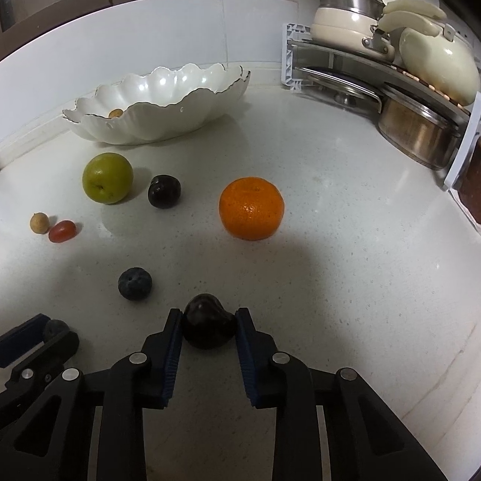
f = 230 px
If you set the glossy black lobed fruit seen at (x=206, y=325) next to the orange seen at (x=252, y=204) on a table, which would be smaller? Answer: The glossy black lobed fruit
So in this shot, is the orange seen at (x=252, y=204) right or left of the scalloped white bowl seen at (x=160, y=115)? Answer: Right
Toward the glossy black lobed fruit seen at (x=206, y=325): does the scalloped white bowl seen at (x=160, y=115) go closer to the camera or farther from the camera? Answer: Closer
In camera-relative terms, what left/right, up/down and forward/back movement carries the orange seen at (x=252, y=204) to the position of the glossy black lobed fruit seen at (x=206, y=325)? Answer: Left by 2.9 centimetres / down by 6.6 centimetres / back by 3.4 centimetres
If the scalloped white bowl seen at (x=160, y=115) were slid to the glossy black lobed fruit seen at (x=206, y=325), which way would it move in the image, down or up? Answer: Down
